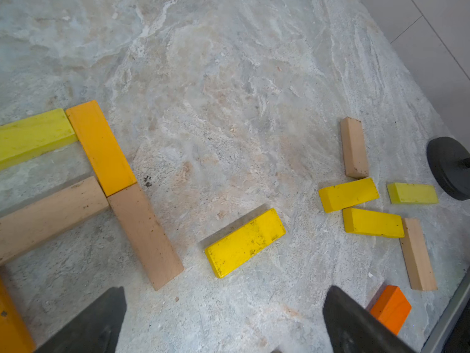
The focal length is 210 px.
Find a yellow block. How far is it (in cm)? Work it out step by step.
Location: (231, 251)
Opposite edges: (210, 264), (281, 222)
Span in pixels = √((281 − 210)² + (264 − 222)²) = 82 px
Physical span ≈ 8.9 cm
Distance from the camera = focal length × physical span / span in pixels = 210 × 8.9 / 82 = 22.8 cm
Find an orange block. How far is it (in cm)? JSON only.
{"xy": [392, 308], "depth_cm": 25.0}
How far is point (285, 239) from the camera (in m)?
0.25
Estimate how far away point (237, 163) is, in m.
0.26
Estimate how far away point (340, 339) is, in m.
0.08
